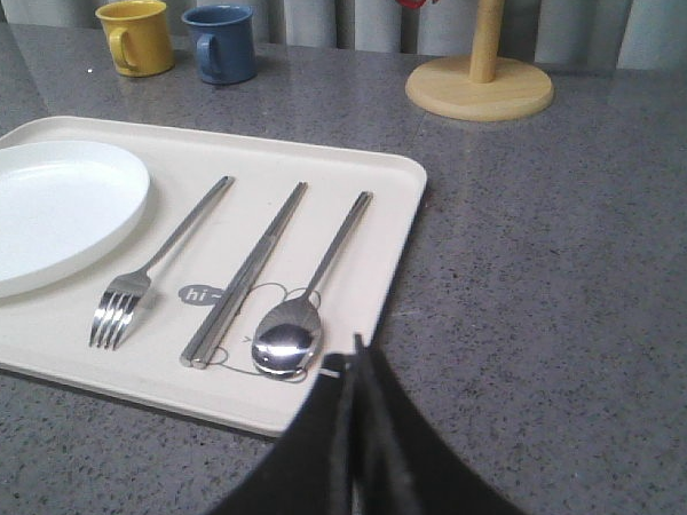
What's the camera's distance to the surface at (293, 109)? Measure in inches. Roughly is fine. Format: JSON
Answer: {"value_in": 22}
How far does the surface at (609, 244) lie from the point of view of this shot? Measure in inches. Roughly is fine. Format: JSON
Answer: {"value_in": 15}
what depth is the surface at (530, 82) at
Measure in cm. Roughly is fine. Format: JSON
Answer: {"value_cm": 57}
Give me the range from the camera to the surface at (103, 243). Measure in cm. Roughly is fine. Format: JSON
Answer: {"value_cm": 36}
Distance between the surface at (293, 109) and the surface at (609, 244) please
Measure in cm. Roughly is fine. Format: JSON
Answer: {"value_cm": 32}
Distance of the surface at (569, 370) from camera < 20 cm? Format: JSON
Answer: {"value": false}
